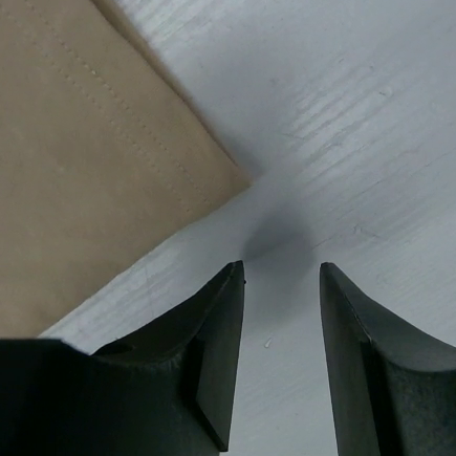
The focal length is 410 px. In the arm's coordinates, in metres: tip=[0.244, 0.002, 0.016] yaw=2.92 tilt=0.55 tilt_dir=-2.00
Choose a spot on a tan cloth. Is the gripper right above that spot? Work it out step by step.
Tan cloth: at (78, 161)
Going straight down, the gripper lands at: (278, 262)
Error right in the picture ≈ -0.066 m
Error up in the picture ≈ 0.041 m
Picture right, in the arm's axes = (cos(yaw), sin(yaw)) = (cos(2.92), sin(2.92)) = (-0.976, 0.220)
Picture up, in the arm's axes = (-sin(yaw), cos(yaw)) = (-0.220, -0.976)
Move = error right × picture right + error up × picture up = -0.066 × (-0.976, 0.220) + 0.041 × (-0.220, -0.976) = (0.055, -0.055) m
Target = tip + move = (0.244, 0.002) + (0.055, -0.055) = (0.299, -0.053) m
Length of the move = √(0.055² + (-0.055)²) = 0.078 m
Lined up (within 0.02 m)? 0.078 ≥ 0.02, so no
